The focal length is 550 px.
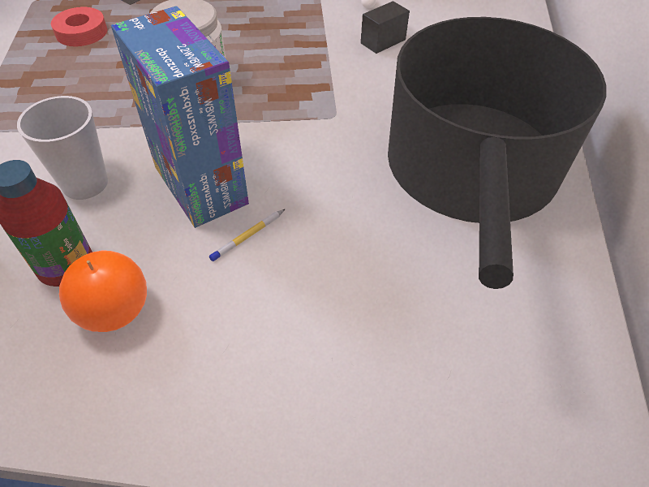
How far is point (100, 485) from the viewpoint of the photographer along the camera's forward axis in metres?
0.412

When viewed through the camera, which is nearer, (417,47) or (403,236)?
(403,236)

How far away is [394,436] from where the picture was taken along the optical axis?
42.9 cm

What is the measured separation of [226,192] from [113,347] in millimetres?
179

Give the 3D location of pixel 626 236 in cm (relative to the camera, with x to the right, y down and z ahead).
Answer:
(31.1, -0.7, 56.7)

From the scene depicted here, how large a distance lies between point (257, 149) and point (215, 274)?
17.7 cm

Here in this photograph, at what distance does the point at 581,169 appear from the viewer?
61.8 cm

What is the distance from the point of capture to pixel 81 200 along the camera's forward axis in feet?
1.900

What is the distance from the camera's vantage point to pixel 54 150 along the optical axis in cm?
51.5

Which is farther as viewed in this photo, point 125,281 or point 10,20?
point 10,20

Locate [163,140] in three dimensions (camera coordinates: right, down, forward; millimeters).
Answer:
(-145, -93, 496)

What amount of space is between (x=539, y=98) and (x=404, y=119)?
0.197 m

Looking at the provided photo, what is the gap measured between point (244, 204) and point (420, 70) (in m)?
0.250

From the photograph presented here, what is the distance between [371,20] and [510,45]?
0.200 meters

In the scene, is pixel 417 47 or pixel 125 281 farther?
pixel 417 47

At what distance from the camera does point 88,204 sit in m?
0.576

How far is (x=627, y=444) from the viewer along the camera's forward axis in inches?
16.82

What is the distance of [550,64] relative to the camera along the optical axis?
0.598 metres

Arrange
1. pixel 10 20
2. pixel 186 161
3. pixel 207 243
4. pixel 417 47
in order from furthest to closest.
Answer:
1. pixel 10 20
2. pixel 417 47
3. pixel 207 243
4. pixel 186 161

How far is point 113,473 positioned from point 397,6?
64.8 centimetres

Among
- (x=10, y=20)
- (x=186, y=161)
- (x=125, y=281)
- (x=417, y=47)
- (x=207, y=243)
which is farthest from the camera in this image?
(x=10, y=20)

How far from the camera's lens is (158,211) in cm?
57.1

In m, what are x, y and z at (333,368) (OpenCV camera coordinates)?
(0.007, 0.105, 0.464)
